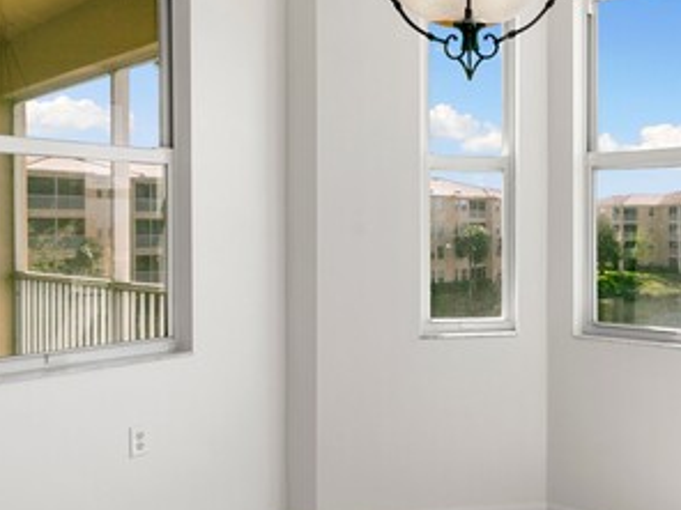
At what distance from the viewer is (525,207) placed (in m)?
3.14

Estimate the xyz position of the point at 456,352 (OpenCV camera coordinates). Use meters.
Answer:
(0.54, 0.44, 3.17)

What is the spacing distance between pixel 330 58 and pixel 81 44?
3.14ft

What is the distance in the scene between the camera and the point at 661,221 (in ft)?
9.41

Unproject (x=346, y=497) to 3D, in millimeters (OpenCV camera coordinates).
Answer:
(51, 1070, 3208)

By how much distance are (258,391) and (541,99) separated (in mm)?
1845

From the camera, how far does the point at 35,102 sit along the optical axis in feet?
9.13

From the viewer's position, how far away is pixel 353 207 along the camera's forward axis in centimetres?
314

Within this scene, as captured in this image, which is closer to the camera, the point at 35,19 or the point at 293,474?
the point at 35,19

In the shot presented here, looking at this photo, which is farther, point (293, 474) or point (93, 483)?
point (293, 474)

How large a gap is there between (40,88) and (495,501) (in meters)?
2.53

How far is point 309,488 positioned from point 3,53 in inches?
82.7

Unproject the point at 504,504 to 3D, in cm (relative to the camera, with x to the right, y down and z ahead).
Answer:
(77, 115, 321)

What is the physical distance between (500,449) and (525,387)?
306 mm

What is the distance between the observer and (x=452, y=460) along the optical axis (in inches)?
126

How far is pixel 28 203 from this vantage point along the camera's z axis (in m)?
2.79

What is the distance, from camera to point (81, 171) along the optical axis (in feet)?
9.55

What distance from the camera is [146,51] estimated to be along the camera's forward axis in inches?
121

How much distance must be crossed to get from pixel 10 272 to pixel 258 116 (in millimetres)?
1140

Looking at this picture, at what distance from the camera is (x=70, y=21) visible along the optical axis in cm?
290
